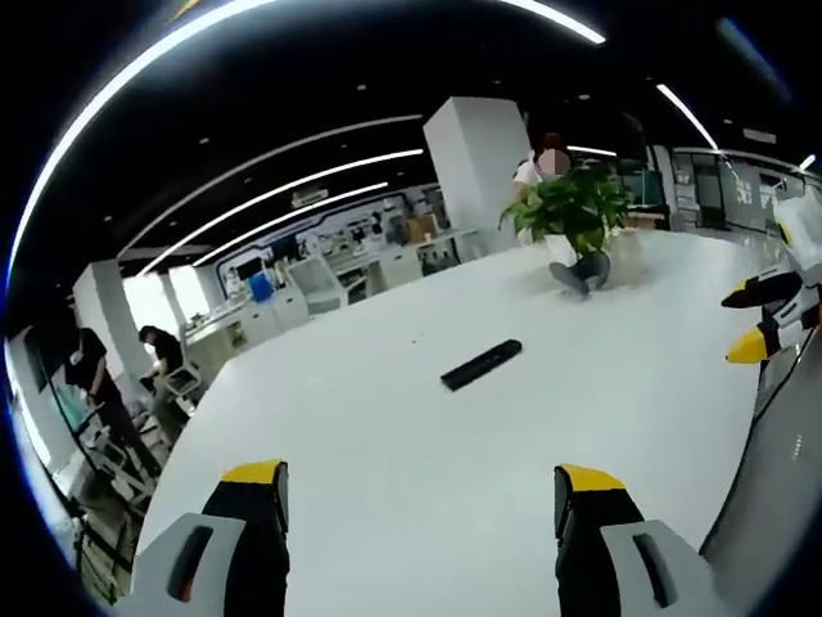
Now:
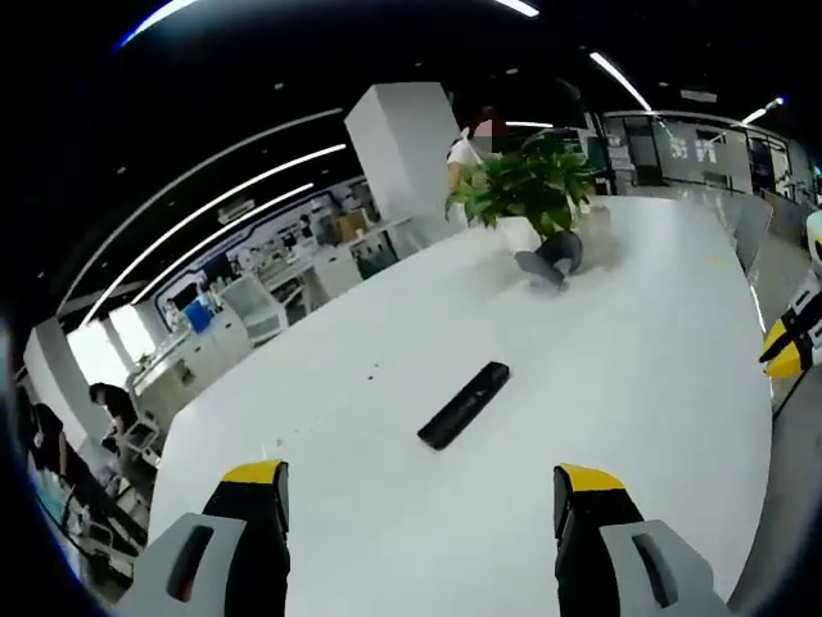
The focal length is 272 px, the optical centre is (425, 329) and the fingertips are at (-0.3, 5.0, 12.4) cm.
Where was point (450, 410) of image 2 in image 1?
[470, 365]
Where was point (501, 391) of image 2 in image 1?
[513, 359]
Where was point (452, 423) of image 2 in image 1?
[469, 373]
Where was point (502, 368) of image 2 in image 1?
[517, 344]
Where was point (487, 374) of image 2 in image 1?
[504, 346]
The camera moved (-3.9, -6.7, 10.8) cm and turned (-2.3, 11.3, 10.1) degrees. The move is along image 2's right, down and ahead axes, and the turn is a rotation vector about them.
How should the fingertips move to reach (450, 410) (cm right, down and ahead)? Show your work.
Match in image 1: (470, 365)
Lens distortion: small
With the camera's turn undone = (470, 365) rotated by (2.3, -11.3, -10.1) degrees = (421, 350)
Shift in y = 350 − 410 = -60 px
Pixels from centre = 350 − 329 = 21 px
Depth = (focal length × move down − pixels from centre × move ahead) ÷ shift = (272 × (-6.7) − 21 × 10.8) ÷ (-60) = (-1822.4 − 226.8) ÷ (-60) = -2049.2 ÷ (-60) = 34.2 cm
Right of the camera ≈ 3.3 cm
Down from the camera ≈ 10.4 cm
Offset = (right, down, depth) − fingertips = (3.3, 10.4, 34.2) − (-0.3, 5.0, 12.4) = (3.6, 5.4, 21.8) cm
Would the fingertips close on that exact spot? no
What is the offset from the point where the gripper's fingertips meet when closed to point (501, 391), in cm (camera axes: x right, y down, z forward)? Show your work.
Match in image 1: (513, 359)
Lens distortion: small
With the camera's turn undone = (513, 359) rotated by (2.3, -11.3, -10.1) degrees = (459, 336)
Shift in y = 336 − 391 = -55 px
Pixels from centre = 336 − 329 = 7 px
Depth = (focal length × move down − pixels from centre × move ahead) ÷ shift = (272 × (-6.7) − 7 × 10.8) ÷ (-55) = (-1822.4 − 75.6) ÷ (-55) = -1898 ÷ (-55) = 34.5 cm
Right of the camera ≈ 10.1 cm
Down from the camera ≈ 8.1 cm
Offset = (right, down, depth) − fingertips = (10.1, 8.1, 34.5) − (-0.3, 5.0, 12.4) = (10.4, 3.1, 22.1) cm
Would the fingertips close on that exact spot? no
